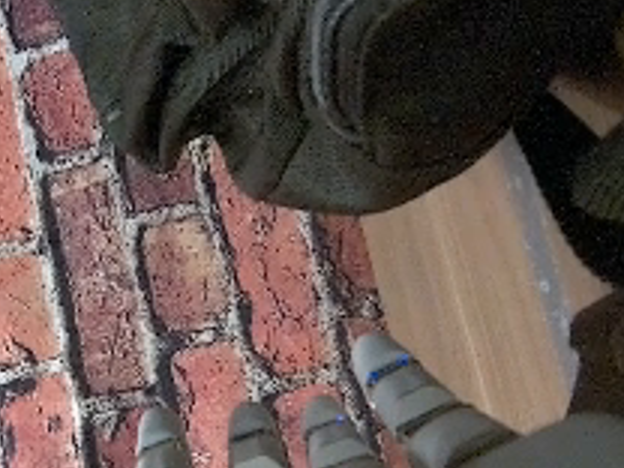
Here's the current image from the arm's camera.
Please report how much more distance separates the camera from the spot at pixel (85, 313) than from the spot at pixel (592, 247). About 0.342 meters
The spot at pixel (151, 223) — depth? About 0.532 meters
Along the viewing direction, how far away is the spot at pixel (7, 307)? About 0.496 meters
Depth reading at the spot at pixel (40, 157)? About 0.541 meters
